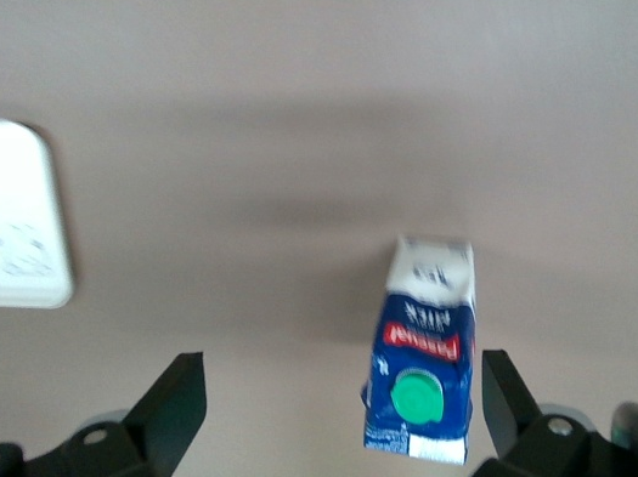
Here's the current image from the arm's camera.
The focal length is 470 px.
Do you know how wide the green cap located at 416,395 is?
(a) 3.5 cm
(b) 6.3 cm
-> a
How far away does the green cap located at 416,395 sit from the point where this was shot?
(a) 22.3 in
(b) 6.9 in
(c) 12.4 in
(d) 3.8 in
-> c
